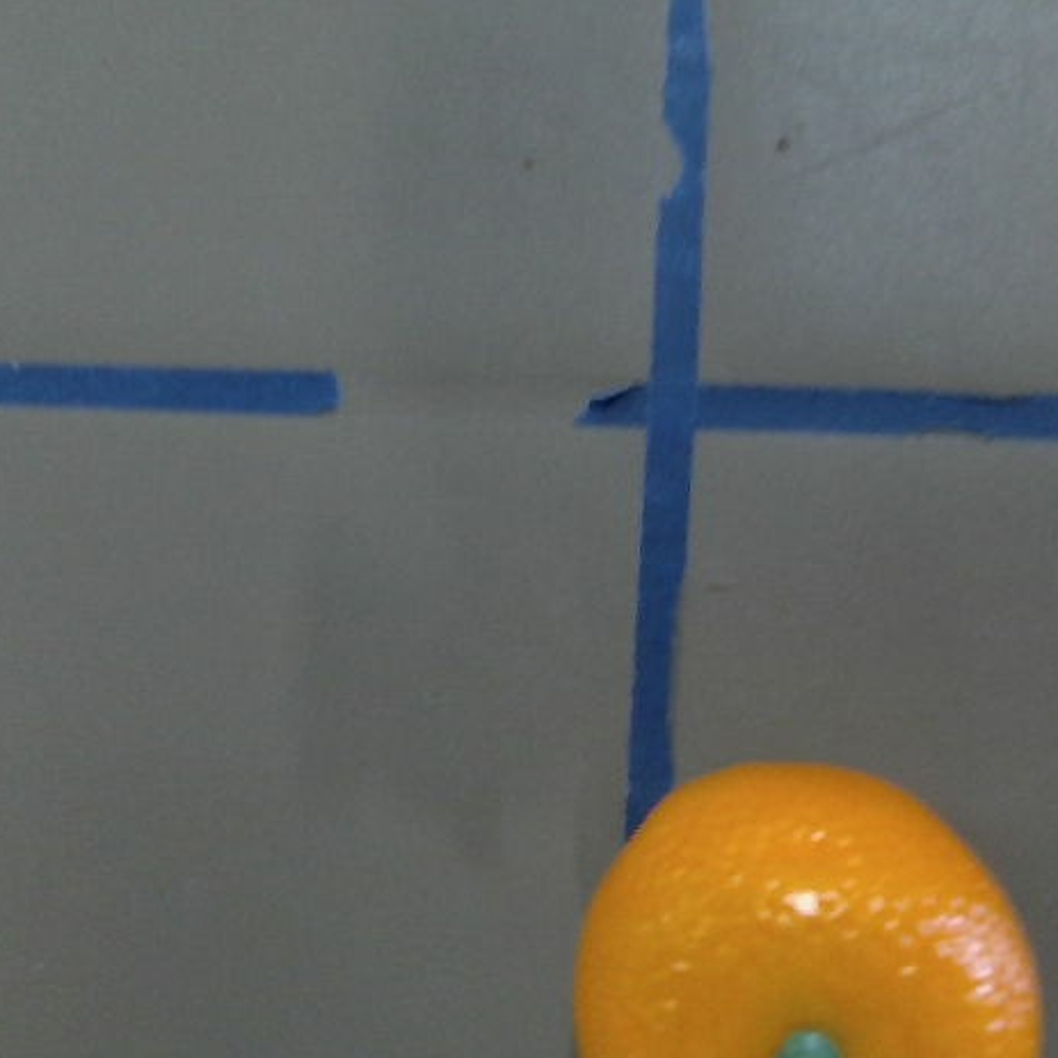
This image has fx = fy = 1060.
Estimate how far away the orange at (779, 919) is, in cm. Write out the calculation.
Real size ≈ 7.2 cm
Edge pixels: (586, 919), (1015, 919)
Size in the image = 1015 - 586 = 429 px
Depth = focal length * real size / size in the image = 1060 * 7.2 / 429 = 17.8 cm
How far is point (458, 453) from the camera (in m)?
0.225
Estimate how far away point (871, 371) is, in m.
0.219
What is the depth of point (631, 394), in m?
0.223
